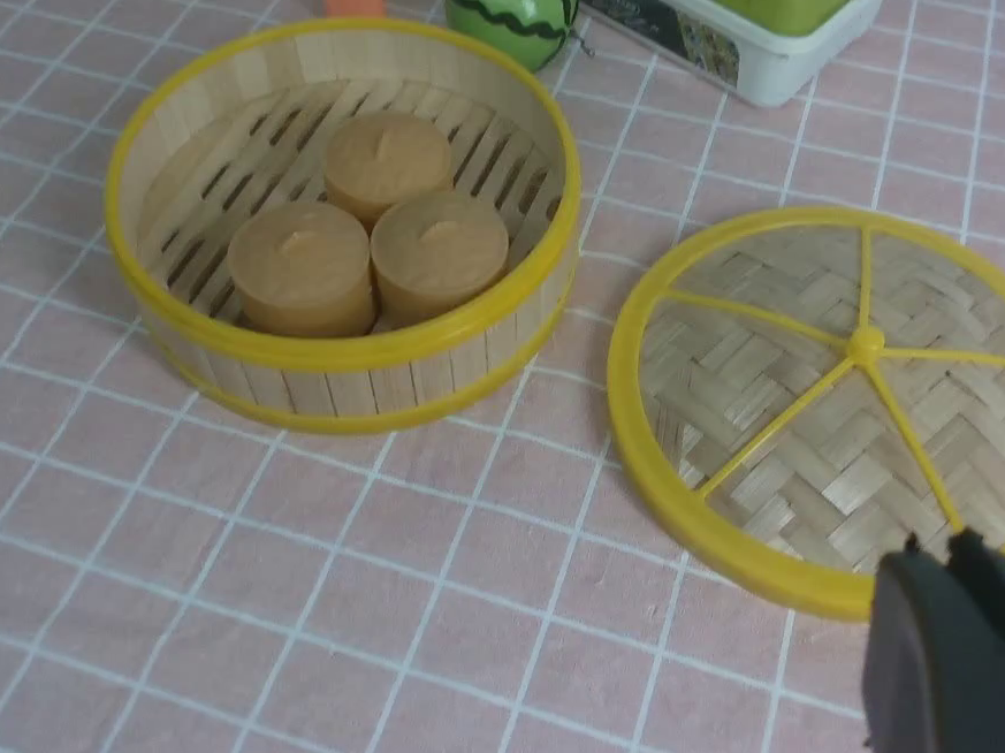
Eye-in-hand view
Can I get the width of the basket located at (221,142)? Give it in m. ~0.214 metres
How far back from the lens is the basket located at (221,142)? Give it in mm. ~554 millimetres
